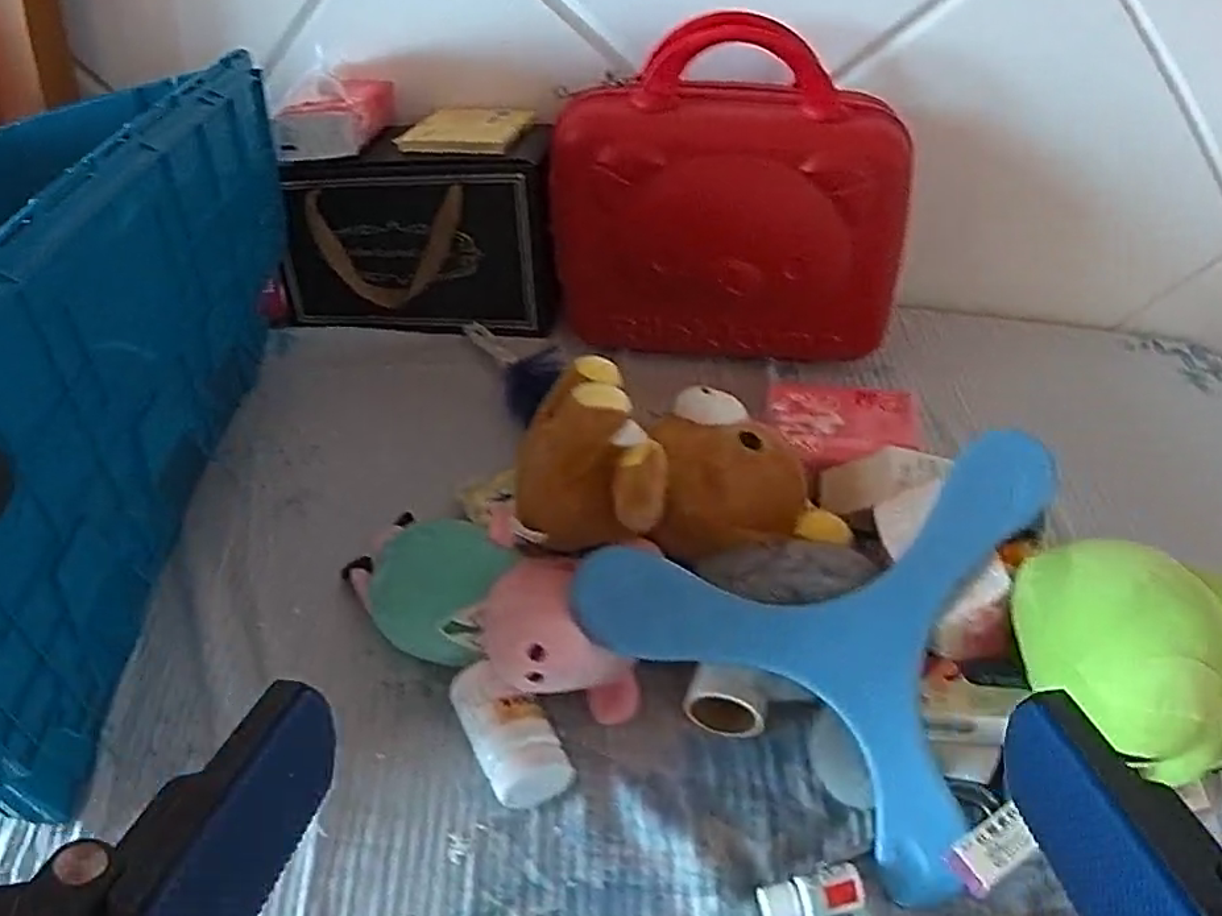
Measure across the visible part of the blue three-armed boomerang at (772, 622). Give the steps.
Real size ≈ 18.1 cm
Edges: (574, 575), (924, 659)
Apparent size = √((924 - 574)² + (659 - 575)²) = 360 px
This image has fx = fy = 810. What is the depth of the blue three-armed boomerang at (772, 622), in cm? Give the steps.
Distance from the camera = focal length × real size / apparent size = 810 × 18.1 / 360 = 40.7 cm
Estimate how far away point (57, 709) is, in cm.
33.0
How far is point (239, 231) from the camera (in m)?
0.56
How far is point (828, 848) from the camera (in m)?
0.40
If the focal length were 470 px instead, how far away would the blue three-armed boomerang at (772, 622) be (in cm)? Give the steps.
Distance from the camera = focal length × real size / apparent size = 470 × 18.1 / 360 = 23.6 cm
